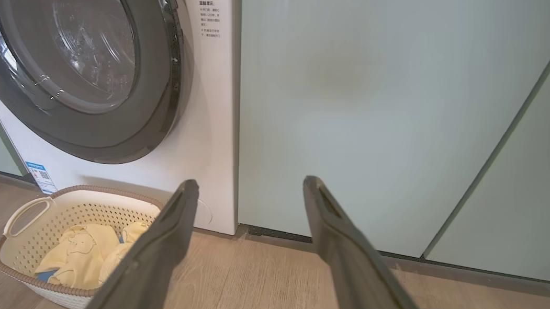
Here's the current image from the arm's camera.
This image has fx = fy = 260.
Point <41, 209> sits 0.509 m from the camera.
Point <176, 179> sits 0.557 m from the camera.
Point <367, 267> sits 0.068 m from the camera.
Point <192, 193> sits 0.092 m from the camera.
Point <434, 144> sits 0.431 m from the camera.
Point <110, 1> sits 0.373 m from the camera.
